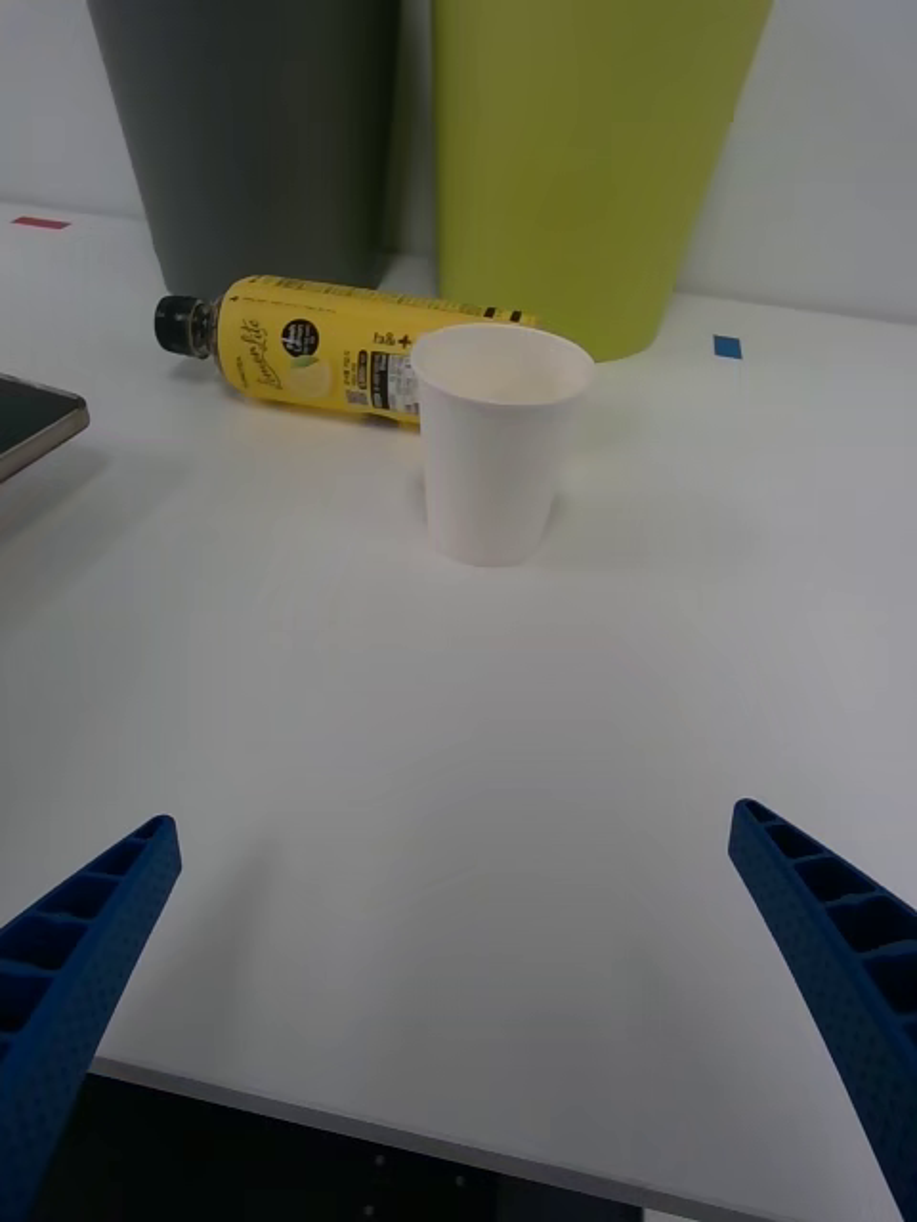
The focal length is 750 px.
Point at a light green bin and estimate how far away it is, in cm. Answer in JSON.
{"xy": [585, 153], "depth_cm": 39.9}
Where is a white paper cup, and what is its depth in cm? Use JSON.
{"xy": [497, 442], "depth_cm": 27.6}
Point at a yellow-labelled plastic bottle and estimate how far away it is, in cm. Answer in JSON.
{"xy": [327, 350], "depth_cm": 37.4}
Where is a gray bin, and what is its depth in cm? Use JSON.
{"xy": [247, 117], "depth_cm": 41.5}
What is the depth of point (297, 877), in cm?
21.4
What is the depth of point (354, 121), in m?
0.445
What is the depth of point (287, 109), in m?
0.416
